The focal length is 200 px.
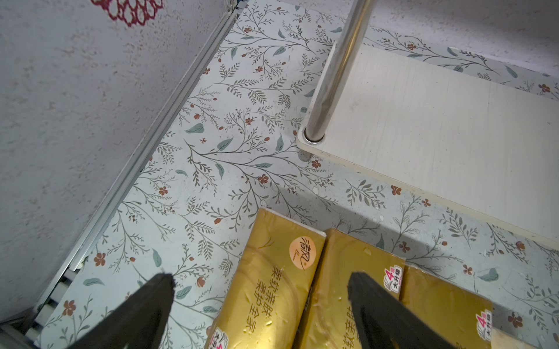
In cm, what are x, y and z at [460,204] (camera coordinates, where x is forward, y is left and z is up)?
(23.1, -22.9, -3.6)

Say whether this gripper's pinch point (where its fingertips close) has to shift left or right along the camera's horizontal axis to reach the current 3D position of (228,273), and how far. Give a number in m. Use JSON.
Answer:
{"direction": "left", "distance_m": 0.052}

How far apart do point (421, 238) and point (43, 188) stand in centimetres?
52.7

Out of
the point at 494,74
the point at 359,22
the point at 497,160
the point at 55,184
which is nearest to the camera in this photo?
the point at 359,22

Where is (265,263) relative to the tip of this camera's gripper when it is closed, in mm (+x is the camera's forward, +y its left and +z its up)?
(110, 0, -39)

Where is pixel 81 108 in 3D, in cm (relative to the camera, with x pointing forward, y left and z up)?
(27.4, 25.8, 8.4)

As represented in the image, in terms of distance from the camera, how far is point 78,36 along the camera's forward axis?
246 mm

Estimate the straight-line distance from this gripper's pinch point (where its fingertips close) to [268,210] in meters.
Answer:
0.132

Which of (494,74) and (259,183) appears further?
(494,74)

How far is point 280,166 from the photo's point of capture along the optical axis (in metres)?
0.322

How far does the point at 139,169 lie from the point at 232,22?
0.360m

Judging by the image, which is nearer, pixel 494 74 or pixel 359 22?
pixel 359 22

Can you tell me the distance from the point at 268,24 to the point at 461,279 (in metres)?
0.532

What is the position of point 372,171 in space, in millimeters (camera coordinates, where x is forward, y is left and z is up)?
(247, -135, 1)

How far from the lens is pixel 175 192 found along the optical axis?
31.3 centimetres

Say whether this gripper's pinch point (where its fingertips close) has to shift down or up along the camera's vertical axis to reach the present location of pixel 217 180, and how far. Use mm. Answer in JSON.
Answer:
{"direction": "up", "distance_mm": 39}

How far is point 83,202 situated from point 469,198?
1.788 ft

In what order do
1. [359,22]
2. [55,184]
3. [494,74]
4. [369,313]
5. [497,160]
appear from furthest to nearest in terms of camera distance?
1. [494,74]
2. [55,184]
3. [497,160]
4. [359,22]
5. [369,313]

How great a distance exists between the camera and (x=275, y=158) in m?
0.327

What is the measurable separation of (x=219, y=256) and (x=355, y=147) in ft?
0.771

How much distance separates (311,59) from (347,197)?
0.875 feet

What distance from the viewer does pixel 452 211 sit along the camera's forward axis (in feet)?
0.955

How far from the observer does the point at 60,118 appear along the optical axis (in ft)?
0.839

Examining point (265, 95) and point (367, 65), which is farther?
point (265, 95)

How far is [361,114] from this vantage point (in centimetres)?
27.3

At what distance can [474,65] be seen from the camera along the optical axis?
37.6cm

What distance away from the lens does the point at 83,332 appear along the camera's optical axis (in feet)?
0.838
